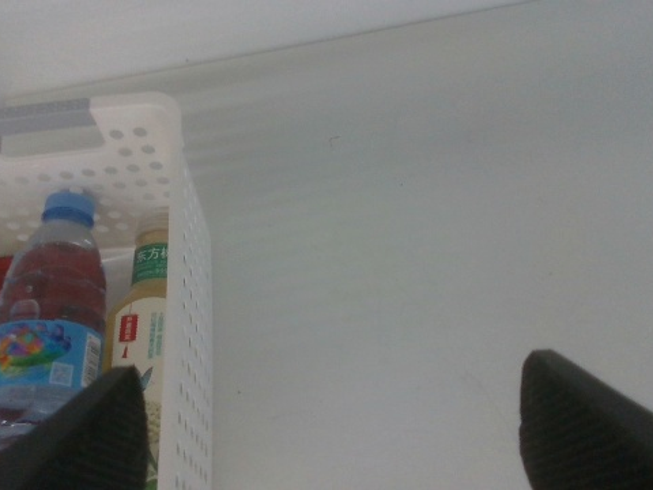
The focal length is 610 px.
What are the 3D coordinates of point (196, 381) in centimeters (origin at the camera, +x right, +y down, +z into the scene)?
(-7.9, 8.3, 37.4)

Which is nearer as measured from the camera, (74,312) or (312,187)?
(74,312)

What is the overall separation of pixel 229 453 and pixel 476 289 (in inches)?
8.33

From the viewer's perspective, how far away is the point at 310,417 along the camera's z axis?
0.423 m

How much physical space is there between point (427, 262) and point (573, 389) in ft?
1.238

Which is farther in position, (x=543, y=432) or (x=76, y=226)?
(x=76, y=226)

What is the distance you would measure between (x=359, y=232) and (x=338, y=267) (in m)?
0.036

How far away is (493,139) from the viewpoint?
20.60 inches

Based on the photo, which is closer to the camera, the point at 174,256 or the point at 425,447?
the point at 174,256

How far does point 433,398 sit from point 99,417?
1.156ft

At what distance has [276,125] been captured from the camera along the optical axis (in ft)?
1.843

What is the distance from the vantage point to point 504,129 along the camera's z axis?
0.527m

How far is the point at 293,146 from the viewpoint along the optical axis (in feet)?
1.795

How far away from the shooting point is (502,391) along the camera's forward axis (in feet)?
1.364

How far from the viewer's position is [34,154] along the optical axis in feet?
1.339

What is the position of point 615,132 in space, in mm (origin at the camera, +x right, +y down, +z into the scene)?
(239, -93, 512)

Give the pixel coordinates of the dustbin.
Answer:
(191, 272)

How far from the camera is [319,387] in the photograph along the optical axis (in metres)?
0.433
